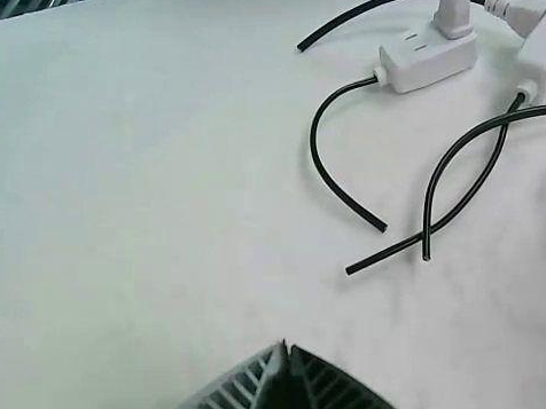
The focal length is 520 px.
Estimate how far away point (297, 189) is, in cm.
27.6
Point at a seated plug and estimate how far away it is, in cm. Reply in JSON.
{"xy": [453, 13], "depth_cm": 27.0}
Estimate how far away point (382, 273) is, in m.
0.237
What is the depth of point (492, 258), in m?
0.227
